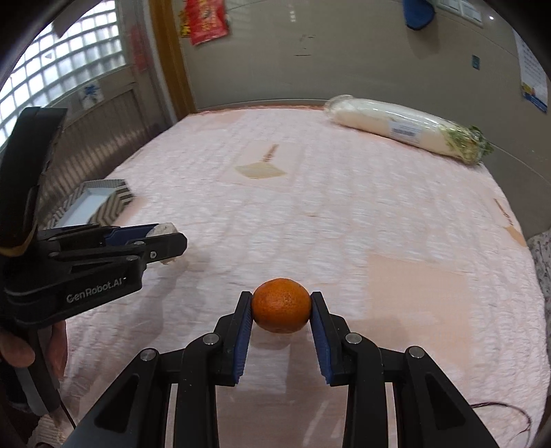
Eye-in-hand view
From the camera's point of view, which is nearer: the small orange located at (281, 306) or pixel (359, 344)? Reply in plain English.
Of the small orange located at (281, 306) and pixel (359, 344), the camera is closer to pixel (359, 344).
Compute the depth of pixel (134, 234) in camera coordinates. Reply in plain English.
The distance between the lens and pixel (134, 234) is 155 millimetres.
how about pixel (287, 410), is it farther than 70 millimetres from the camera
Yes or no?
yes
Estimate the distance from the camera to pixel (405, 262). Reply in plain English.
By my estimate, pixel (405, 262) is 161 millimetres from the camera.
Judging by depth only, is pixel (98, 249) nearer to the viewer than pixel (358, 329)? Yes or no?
yes
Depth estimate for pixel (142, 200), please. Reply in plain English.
Measured from the camera, pixel (142, 200) is 273 millimetres away.
